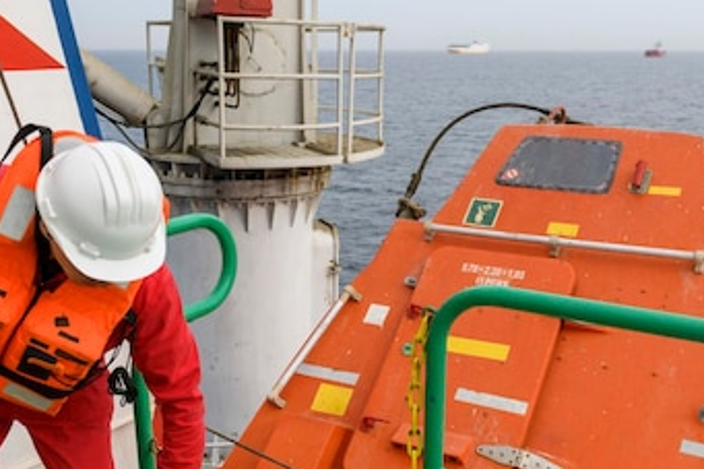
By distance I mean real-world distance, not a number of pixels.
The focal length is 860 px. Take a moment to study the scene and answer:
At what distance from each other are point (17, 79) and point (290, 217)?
4.46 m

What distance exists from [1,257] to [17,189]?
6.5 inches

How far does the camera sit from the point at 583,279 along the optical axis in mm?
4919

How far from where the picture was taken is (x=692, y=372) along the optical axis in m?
4.28

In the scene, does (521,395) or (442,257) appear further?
(442,257)

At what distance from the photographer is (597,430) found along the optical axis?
13.9 ft

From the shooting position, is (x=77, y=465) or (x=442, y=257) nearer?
(x=77, y=465)

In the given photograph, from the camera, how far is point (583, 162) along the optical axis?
5.68 m

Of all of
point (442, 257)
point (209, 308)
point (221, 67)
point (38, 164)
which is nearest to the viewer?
point (38, 164)

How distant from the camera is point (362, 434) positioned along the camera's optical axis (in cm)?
446

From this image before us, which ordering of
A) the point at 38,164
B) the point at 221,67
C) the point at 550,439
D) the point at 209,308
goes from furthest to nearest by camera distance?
the point at 221,67 > the point at 550,439 > the point at 209,308 > the point at 38,164

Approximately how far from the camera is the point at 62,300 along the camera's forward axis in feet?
6.78

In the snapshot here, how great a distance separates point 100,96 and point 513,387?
5.28 m

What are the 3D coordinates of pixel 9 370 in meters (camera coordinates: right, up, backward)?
(-0.81, -0.32, -2.06)

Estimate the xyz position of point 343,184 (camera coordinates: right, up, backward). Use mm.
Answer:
(-238, 1514, -26426)

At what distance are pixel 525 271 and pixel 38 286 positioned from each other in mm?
3298

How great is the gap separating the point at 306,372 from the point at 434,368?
10.8ft

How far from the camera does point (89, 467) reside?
233 centimetres

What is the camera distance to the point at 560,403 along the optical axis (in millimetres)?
4376

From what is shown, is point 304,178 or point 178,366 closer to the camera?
point 178,366

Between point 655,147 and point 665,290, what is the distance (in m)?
1.27

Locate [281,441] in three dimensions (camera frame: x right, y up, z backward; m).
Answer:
(-0.37, -1.11, -4.59)

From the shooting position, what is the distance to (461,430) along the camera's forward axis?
430 cm
